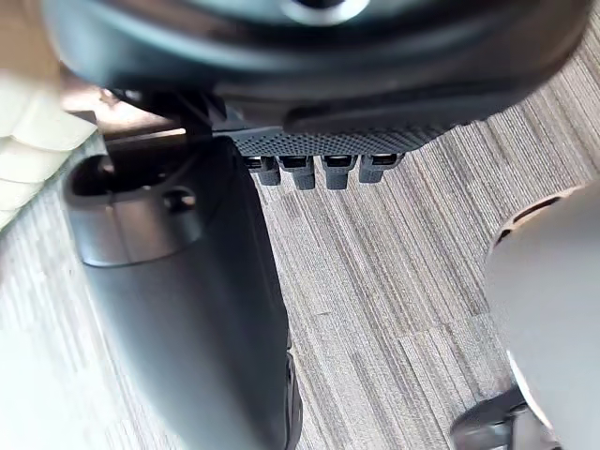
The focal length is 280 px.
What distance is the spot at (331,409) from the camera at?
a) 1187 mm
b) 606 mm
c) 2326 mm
b
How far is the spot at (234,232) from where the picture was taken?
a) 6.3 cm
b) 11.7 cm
a
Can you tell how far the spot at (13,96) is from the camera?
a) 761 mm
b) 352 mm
a
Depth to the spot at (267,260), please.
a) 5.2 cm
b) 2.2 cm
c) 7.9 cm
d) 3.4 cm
c
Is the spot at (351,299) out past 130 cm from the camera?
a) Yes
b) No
b
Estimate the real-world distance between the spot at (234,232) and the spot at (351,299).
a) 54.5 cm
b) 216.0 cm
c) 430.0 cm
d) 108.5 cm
a
